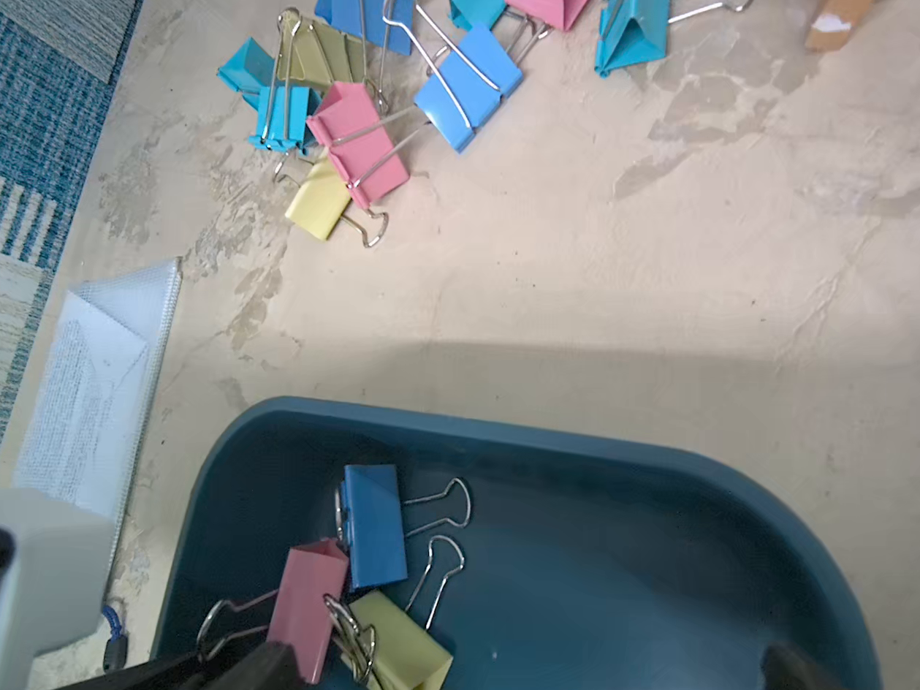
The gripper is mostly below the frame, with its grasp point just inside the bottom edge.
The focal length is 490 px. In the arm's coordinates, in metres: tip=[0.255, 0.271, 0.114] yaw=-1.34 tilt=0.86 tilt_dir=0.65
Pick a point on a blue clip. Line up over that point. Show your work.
Blue clip: at (474, 0)
Spot straight below the gripper: (646, 623)
Error right in the image ≈ -0.069 m
Error up in the image ≈ 0.299 m
Image right, in the arm's axes = (cos(yaw), sin(yaw)) = (cos(-1.34), sin(-1.34)) = (0.229, -0.973)
Image up, in the arm's axes = (-sin(yaw), cos(yaw)) = (0.973, 0.229)
Move = error right · image right + error up · image up = -0.069 · (0.229, -0.973) + 0.299 · (0.973, 0.229) = (0.275, 0.136) m
New position = tip + move = (0.255, 0.271) + (0.275, 0.136) = (0.530, 0.407) m
Distance to move = √(0.275² + 0.136²) = 0.307 m
Lined up before moving (within 0.02 m)? 0.307 ≥ 0.02, so no
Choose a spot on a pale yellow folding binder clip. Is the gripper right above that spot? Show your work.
Pale yellow folding binder clip: at (397, 661)
Spot straight below the gripper: (646, 623)
Error right in the image ≈ -0.101 m
Error up in the image ≈ -0.016 m
Image right, in the arm's axes = (cos(yaw), sin(yaw)) = (cos(-1.34), sin(-1.34)) = (0.229, -0.973)
Image up, in the arm's axes = (-sin(yaw), cos(yaw)) = (0.973, 0.229)
Move = error right · image right + error up · image up = -0.101 · (0.229, -0.973) + (-0.016) · (0.973, 0.229) = (-0.039, 0.095) m
New position = tip + move = (0.255, 0.271) + (-0.039, 0.095) = (0.216, 0.366) m
Distance to move = √((-0.039)² + 0.095²) = 0.103 m
Lined up (within 0.02 m)? 0.103 ≥ 0.02, so no
